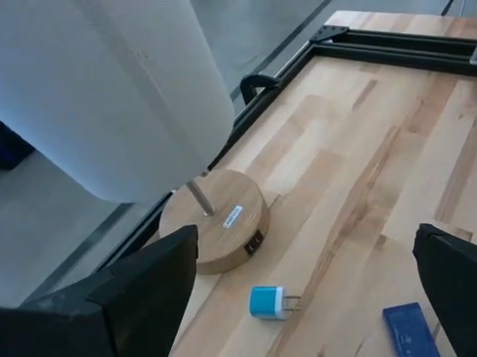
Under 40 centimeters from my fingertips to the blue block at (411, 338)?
Yes.

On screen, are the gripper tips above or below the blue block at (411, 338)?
Above.

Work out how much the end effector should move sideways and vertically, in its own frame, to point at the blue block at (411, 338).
11.1 centimeters to the right, then 17.6 centimeters down.

